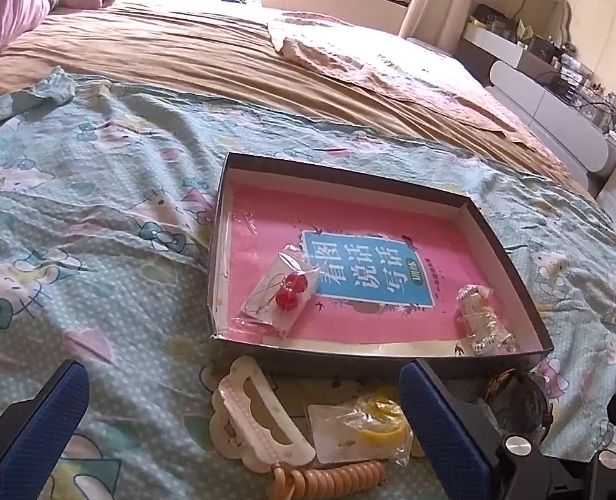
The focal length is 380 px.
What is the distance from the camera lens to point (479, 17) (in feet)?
7.635

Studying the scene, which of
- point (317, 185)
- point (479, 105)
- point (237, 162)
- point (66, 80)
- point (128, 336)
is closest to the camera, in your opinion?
point (128, 336)

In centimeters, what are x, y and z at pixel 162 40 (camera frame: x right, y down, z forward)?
(-33.0, -51.7, 78.1)

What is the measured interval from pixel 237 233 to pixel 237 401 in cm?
17.3

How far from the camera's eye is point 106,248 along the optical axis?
0.279m

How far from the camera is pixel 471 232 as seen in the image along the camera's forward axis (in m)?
0.438

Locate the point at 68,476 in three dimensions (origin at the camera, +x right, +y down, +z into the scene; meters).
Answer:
(-0.123, 0.124, 0.149)

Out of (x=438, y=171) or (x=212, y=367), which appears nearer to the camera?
(x=212, y=367)

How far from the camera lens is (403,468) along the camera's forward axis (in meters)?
0.216

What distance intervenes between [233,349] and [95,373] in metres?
0.085

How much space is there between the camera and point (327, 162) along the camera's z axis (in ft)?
1.630

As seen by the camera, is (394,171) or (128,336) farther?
(394,171)

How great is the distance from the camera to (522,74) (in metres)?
1.806

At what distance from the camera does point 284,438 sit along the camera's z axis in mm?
190

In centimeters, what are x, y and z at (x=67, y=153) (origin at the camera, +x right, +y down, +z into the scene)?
(-27.0, -11.5, 36.6)

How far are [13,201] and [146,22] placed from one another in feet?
3.060

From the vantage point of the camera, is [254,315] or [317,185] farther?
[317,185]

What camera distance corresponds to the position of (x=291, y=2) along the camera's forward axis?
236.7 cm

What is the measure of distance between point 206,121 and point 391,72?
696 millimetres

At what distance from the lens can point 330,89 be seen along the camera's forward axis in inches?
28.80

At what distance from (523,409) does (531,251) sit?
10.67 inches

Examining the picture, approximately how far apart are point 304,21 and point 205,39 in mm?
634

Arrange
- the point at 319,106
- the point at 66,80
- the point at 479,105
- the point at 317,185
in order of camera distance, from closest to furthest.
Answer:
the point at 317,185
the point at 66,80
the point at 319,106
the point at 479,105
